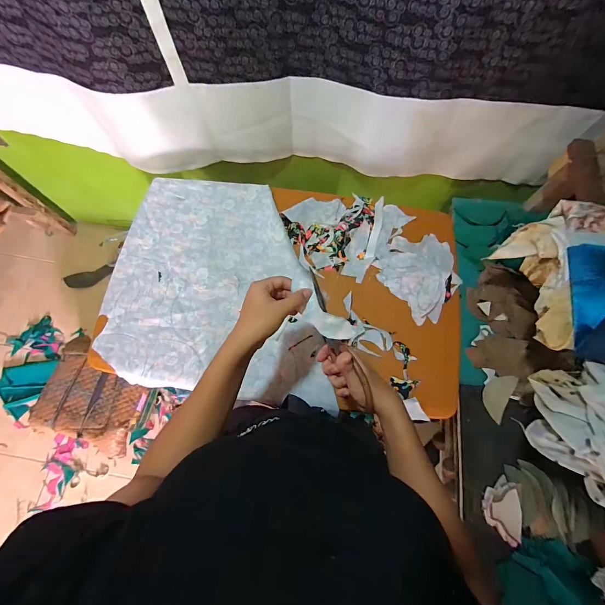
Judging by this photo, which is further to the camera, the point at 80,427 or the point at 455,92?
the point at 80,427

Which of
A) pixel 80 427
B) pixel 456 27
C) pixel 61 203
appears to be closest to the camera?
pixel 456 27

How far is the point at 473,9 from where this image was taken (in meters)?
0.50

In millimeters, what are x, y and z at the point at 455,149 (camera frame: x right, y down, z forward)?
(380, -382, 759)

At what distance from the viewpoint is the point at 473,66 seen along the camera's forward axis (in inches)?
22.98

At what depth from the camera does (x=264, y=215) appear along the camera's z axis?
2.337 feet

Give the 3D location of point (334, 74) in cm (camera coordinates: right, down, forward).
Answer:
(6.8, -48.0, 64.0)

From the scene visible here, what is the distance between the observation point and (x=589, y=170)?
0.61m

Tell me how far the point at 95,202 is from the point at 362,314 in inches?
53.73

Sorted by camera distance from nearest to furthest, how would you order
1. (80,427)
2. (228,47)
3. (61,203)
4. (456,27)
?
(456,27), (228,47), (80,427), (61,203)

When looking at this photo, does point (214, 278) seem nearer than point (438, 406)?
No

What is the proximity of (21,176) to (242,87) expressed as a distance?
1048 mm

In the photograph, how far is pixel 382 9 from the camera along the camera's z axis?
51.4 centimetres

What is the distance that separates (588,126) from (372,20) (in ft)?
1.73

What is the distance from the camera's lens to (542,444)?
0.49 meters

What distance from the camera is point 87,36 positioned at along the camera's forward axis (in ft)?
1.82

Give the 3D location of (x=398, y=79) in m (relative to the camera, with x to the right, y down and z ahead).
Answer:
(0.192, -0.448, 0.611)

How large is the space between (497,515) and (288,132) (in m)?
0.98

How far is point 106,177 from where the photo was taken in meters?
1.29

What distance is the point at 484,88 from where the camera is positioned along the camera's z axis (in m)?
0.62

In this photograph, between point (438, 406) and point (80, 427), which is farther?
point (80, 427)

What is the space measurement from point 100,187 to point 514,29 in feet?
4.83

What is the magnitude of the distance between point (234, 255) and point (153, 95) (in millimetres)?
393
